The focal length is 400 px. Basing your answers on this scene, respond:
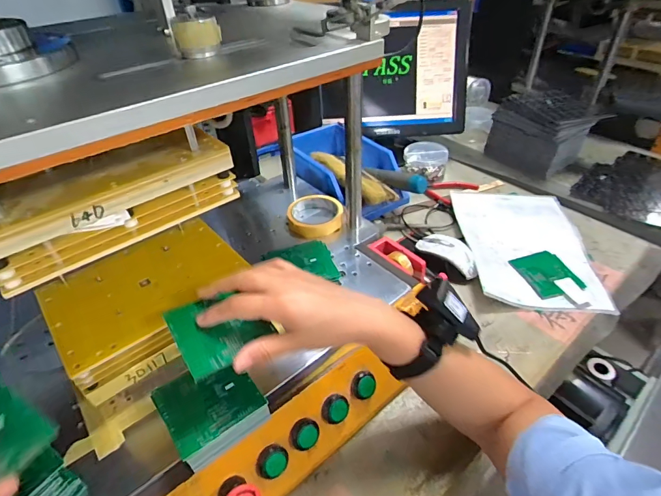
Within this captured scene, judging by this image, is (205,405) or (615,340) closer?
(205,405)

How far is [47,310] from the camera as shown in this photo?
16.57 inches

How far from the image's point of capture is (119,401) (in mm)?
427

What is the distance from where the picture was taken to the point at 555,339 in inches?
21.97

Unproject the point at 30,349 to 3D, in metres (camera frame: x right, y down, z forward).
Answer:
(-0.358, 0.121, 0.488)

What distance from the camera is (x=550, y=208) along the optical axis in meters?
0.77

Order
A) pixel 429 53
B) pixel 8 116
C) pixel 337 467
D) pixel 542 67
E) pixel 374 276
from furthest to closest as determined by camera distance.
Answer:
pixel 542 67
pixel 429 53
pixel 374 276
pixel 337 467
pixel 8 116

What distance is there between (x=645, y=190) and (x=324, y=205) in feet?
2.19

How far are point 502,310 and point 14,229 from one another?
586 millimetres

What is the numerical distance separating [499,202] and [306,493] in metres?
0.61

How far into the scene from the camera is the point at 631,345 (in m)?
1.33

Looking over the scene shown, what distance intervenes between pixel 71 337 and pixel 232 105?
10.78 inches

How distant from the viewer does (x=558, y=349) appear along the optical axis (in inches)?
21.33

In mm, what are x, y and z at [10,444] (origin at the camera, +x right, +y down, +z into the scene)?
(-233, 144, 299)

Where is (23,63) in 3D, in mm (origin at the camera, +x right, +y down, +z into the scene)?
(-259, -156, 343)

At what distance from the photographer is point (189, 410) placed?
1.237 ft

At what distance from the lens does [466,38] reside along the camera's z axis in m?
0.83

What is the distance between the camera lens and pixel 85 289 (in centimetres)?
43.5

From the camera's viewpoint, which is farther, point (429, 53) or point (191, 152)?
point (429, 53)

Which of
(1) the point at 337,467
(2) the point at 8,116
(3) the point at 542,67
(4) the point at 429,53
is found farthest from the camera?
(3) the point at 542,67

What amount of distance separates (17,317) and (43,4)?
1532mm

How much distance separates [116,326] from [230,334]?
0.12 meters

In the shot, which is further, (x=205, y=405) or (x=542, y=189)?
(x=542, y=189)
